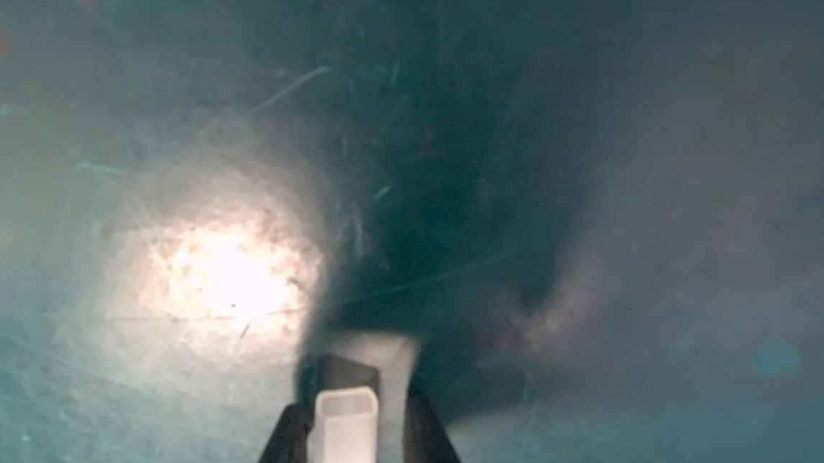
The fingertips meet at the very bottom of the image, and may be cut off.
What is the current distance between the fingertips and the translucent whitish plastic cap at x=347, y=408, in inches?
0.4 inches.

